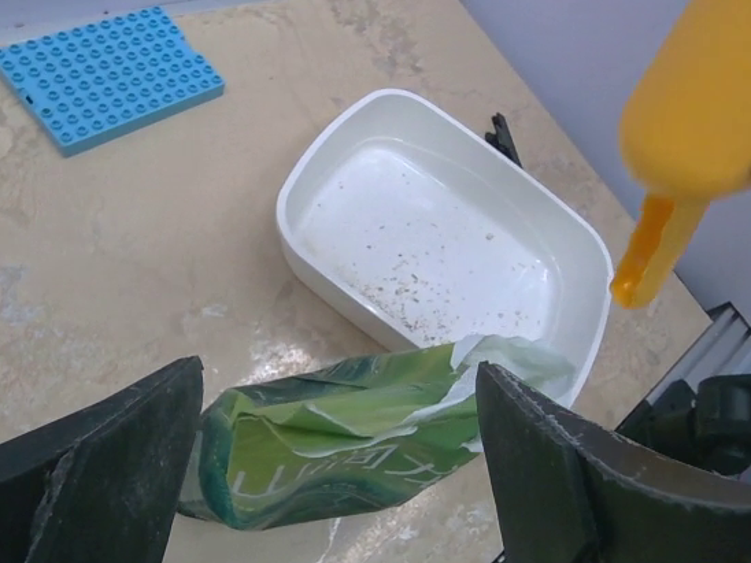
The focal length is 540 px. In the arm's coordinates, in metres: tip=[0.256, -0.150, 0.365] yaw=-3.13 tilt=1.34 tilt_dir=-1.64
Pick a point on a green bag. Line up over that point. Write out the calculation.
Green bag: pixel (351, 437)
Spot straight below the gripper: (302, 406)
Gap right in the picture ≈ 0.017 m
Gap up in the picture ≈ -0.010 m
Picture right, in the arm's axes = (cos(yaw), sin(yaw)) = (cos(-3.13), sin(-3.13)) = (-1.000, -0.012)
Picture up, in the arm's axes = (-sin(yaw), cos(yaw)) = (0.012, -1.000)
Move = gap right · picture right + gap up · picture up = 0.017 · (-1.000, -0.012) + (-0.010) · (0.012, -1.000) = (-0.017, 0.010) m
New position = tip + move = (0.256, -0.150) + (-0.017, 0.010) = (0.239, -0.140) m
Length of the move = √((-0.017)² + 0.010²) = 0.01972 m
Lined up before the move (within 0.02 m)? 0.01972 < 0.02, so yes
